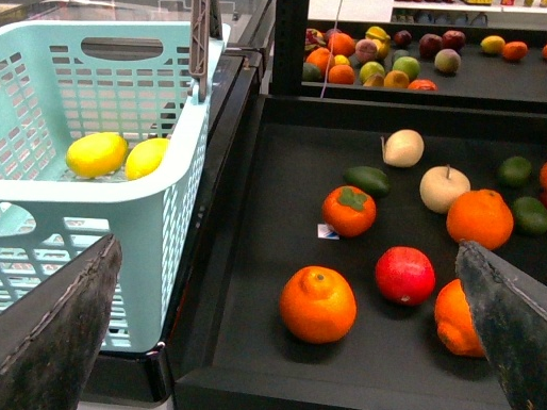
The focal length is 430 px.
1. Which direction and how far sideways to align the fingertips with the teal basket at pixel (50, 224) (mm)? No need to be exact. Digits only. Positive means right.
-123
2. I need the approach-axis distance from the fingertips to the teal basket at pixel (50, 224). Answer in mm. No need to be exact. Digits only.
114
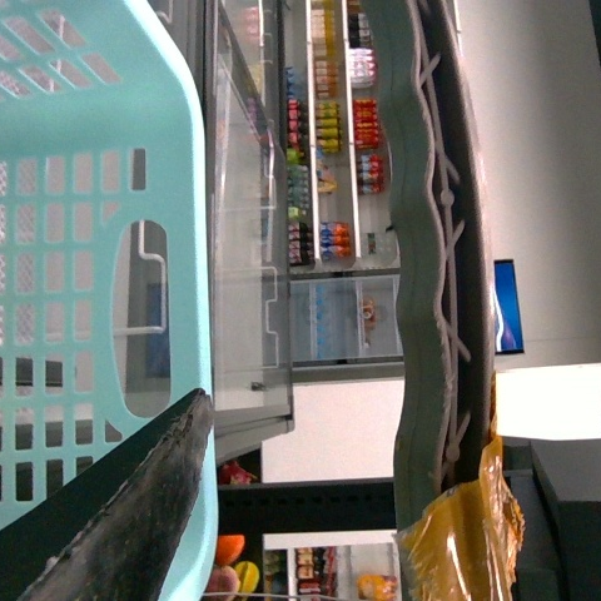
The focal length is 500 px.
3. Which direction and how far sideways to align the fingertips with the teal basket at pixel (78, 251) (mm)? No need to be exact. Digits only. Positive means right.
-171
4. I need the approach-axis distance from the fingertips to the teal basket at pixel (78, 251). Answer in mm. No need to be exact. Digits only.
182
